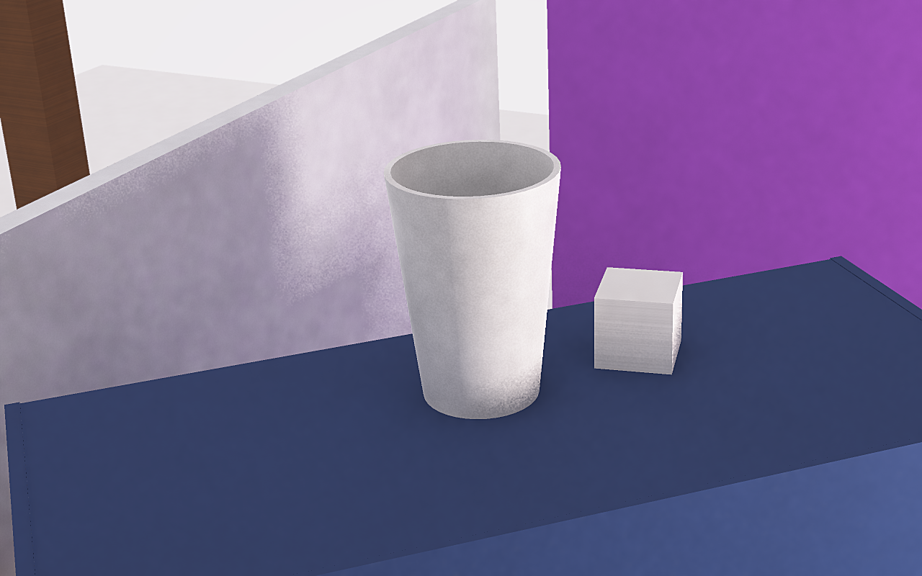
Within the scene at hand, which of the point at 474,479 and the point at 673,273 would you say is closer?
the point at 474,479

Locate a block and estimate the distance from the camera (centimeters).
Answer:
(638, 320), 68.4 centimeters

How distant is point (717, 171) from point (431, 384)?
69.1 centimetres

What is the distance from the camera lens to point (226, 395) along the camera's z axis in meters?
0.69

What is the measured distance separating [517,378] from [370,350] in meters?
0.10

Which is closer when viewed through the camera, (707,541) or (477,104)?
(707,541)

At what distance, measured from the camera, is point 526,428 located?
651 mm

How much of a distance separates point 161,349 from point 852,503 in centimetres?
52.0

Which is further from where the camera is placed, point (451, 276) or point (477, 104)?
point (477, 104)

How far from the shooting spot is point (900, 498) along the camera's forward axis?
2.079 feet

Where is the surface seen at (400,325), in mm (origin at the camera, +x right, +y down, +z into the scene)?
(-54, 33, 1285)

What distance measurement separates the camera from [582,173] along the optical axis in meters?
1.36

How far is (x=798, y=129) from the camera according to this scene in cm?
124.1

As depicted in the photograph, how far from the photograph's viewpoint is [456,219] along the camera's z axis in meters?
0.61

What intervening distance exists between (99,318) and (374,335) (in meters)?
0.36

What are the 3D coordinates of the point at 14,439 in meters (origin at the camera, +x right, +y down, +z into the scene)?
(-0.205, 0.069, 0.660)

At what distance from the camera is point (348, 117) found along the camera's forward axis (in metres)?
1.15

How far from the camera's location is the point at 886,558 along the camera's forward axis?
64.5 centimetres
